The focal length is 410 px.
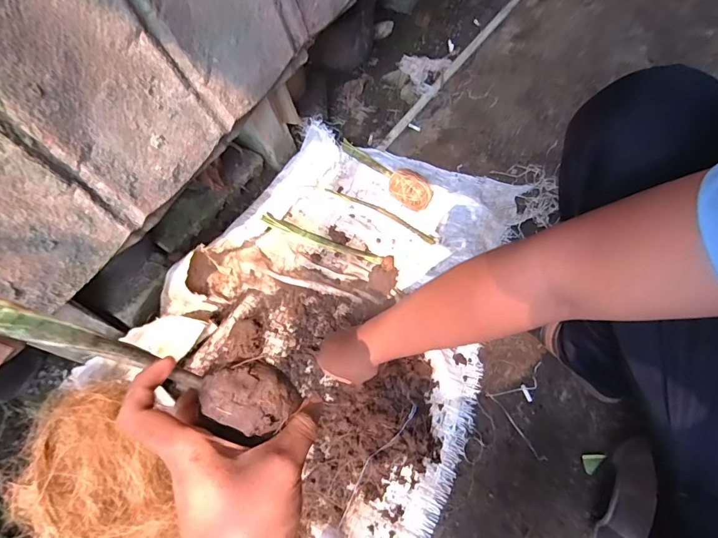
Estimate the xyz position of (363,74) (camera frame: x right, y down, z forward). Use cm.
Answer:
(1.6, -49.1, 103.5)

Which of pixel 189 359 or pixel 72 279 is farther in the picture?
pixel 189 359

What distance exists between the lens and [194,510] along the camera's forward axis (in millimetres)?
246

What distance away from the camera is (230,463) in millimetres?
259

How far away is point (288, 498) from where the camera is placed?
25.0cm

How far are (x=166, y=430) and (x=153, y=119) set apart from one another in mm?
464

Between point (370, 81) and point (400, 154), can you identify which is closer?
point (400, 154)

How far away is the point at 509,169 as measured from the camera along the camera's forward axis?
0.870m

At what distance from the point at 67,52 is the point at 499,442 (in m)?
0.772

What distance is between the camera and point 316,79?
100.7 cm

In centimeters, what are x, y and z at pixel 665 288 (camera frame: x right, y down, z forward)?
(21.6, 1.4, 26.8)

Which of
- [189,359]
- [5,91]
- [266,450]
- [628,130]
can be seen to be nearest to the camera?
[266,450]

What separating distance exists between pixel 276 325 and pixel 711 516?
66.5cm

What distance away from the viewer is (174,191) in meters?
0.637

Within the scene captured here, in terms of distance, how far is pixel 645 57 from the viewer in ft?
3.205

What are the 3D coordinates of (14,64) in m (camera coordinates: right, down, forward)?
(-0.342, -0.206, 0.446)

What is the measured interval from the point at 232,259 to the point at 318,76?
50.2cm

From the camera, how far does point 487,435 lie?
648mm

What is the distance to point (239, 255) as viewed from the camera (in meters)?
0.860

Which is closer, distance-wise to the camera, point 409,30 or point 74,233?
point 74,233

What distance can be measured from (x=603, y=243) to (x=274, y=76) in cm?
60.7

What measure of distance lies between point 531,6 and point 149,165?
3.523 ft

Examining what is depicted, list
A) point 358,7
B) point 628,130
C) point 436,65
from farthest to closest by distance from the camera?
point 436,65, point 358,7, point 628,130
